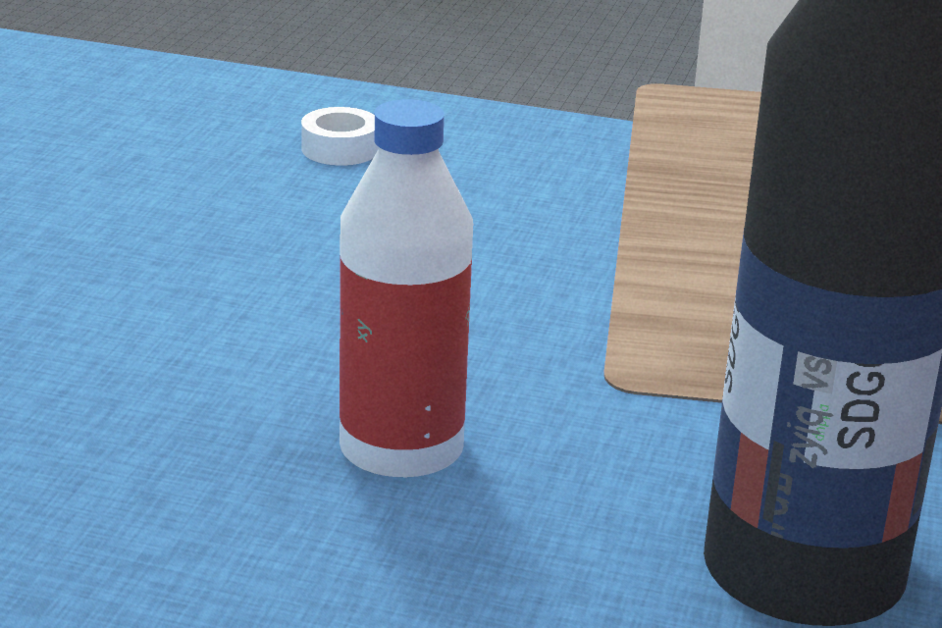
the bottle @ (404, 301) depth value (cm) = 77.3
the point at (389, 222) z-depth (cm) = 76.1
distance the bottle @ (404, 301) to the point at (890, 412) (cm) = 21.4
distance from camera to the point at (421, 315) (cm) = 77.7
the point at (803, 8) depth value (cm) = 64.8
